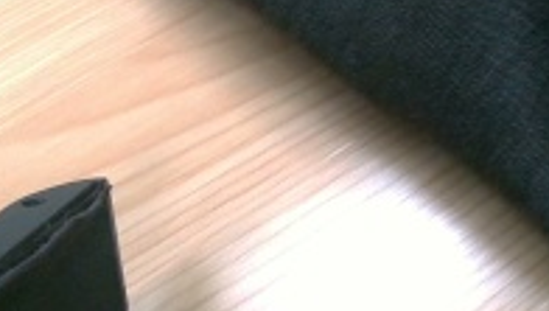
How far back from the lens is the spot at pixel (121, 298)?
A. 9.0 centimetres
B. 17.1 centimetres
A.
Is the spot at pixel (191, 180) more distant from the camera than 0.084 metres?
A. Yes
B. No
A.
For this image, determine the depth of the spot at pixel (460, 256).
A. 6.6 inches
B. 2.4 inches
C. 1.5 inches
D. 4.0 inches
D.
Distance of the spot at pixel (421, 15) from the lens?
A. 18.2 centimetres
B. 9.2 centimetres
B.
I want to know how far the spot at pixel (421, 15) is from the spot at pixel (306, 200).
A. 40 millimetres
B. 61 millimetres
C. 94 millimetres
A.
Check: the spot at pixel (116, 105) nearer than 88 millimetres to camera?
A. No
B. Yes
A.
